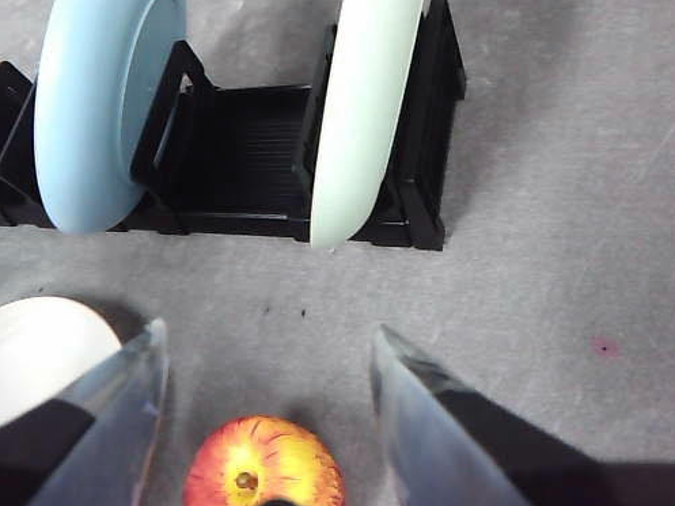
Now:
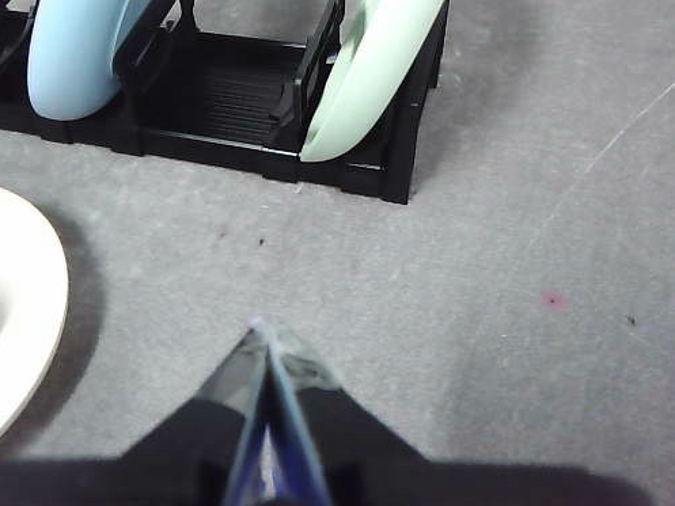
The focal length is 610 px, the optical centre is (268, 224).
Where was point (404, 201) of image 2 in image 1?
[438, 247]
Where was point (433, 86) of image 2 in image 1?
[461, 99]
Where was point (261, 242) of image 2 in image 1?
[303, 313]
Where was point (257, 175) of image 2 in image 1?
[291, 239]
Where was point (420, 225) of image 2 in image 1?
[457, 274]
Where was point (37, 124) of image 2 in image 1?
hidden
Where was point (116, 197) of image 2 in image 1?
[170, 283]
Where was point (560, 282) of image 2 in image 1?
[613, 325]
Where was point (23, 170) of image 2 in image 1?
[91, 265]
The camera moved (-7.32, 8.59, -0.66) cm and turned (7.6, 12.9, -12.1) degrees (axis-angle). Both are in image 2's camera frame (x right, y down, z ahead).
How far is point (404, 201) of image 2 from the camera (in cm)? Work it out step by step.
Same point in image 1: (438, 247)
Lens distortion: small
Without the rotation = (438, 247) rotated by (-7.6, -12.9, 12.1) degrees = (282, 347)
Shift in y = 347 - 201 = 146 px
Pixels from centre = 347 - 224 = 123 px
Depth = (focal length · move down - pixels from centre · move ahead) / shift = (610 · 8.59 - 123 · (-0.66)) / 146 = (5239.9 - (-81.18)) / 146 = 5321.08 / 146 = 36.4 cm
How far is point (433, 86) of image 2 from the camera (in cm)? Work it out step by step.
Same point in image 1: (461, 99)
Lens distortion: small
Without the rotation = (461, 99) rotated by (-7.6, -12.9, 12.1) degrees = (329, 212)
Shift in y = 212 - 86 = 126 px
Pixels from centre = 212 - 224 = -12 px
Depth = (focal length · move down - pixels from centre · move ahead) / shift = (610 · 8.59 - (-12) · (-0.66)) / 126 = (5239.9 - 7.92) / 126 = 5231.98 / 126 = 41.5 cm
